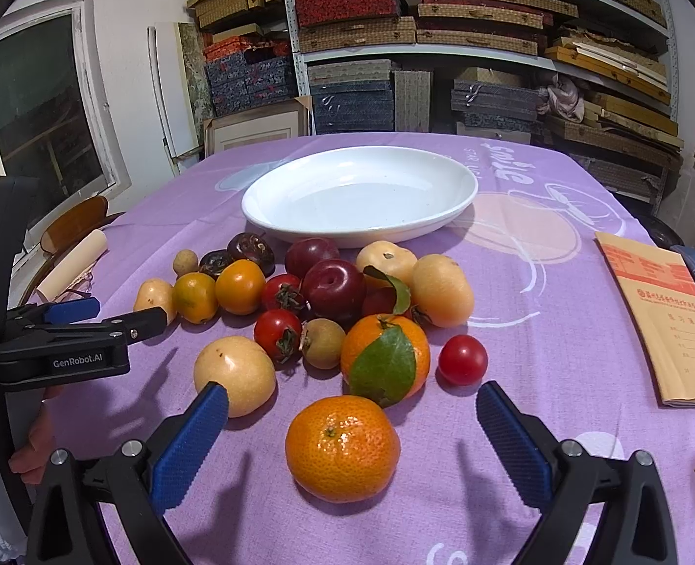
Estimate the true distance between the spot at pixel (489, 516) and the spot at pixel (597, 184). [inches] 23 inches
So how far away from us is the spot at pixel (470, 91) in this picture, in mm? 1040 millimetres
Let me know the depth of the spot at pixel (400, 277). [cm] 19 centimetres
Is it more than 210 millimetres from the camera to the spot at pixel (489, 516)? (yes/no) No
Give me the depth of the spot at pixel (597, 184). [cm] 39 centimetres
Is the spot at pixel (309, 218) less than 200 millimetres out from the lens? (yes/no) No
